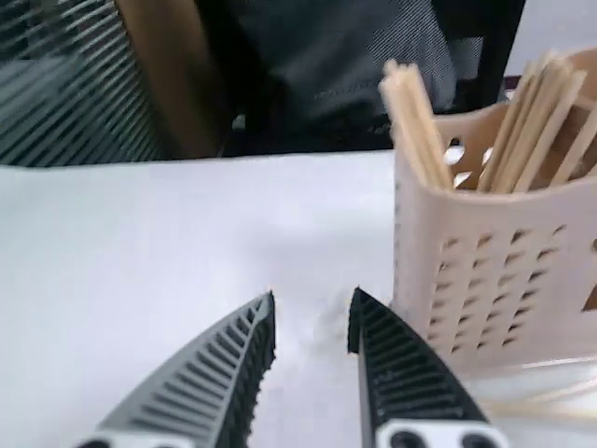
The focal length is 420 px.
range to the dark chair seen at (307, 65) ... 693mm.
line length the dark chair seen at (307, 65) to the basket seen at (495, 272) ... 566mm.
the spot at pixel (351, 84) camera depth ... 704mm.
